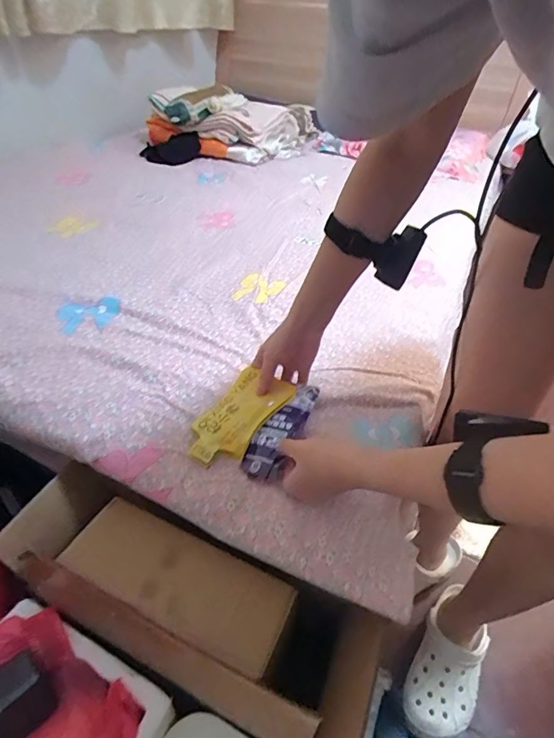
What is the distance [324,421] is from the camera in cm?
56.1

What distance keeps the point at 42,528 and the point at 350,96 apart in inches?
22.51

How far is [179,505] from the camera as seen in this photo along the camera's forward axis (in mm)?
480

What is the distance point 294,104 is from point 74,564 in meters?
2.04

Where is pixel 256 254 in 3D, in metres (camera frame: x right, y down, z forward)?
(-0.049, -0.270, 0.966)

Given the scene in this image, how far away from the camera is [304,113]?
1.93 meters

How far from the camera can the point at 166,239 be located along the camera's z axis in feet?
3.23

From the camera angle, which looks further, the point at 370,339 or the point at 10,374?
the point at 370,339

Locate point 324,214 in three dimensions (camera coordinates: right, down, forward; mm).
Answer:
(139, -448, 1194)

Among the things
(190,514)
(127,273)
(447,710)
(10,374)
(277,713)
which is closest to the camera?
(277,713)

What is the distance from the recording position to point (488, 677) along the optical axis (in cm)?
75.1

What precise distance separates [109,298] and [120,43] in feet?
4.60

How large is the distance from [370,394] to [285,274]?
39.8 centimetres

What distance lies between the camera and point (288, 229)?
3.605 feet

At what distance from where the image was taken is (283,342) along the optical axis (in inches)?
21.14

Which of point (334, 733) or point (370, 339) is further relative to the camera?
point (370, 339)

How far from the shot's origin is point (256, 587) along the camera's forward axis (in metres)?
0.47

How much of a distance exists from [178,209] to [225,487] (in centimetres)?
89.6

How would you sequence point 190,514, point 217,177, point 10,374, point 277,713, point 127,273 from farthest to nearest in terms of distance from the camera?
point 217,177
point 127,273
point 10,374
point 190,514
point 277,713

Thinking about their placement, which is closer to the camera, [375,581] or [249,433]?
[375,581]

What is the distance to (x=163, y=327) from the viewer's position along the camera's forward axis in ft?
2.36

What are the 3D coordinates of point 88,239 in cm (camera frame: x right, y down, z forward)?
(-43.1, -29.6, 94.3)

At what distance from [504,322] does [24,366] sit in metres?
0.68
